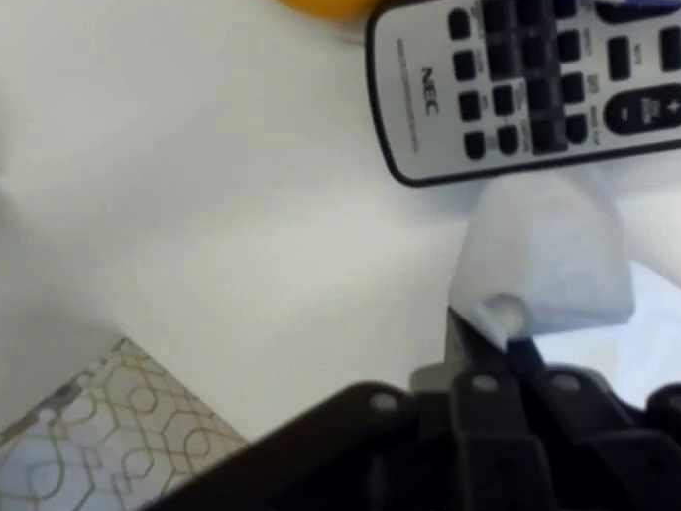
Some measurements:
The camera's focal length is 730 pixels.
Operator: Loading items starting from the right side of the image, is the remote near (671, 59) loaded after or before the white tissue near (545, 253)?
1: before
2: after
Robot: 1: before
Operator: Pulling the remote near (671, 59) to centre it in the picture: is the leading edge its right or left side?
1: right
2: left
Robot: 2: left
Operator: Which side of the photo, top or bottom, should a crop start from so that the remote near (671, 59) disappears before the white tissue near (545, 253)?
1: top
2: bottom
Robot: 1: top
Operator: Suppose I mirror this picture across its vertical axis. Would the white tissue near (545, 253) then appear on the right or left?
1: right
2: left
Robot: 2: left
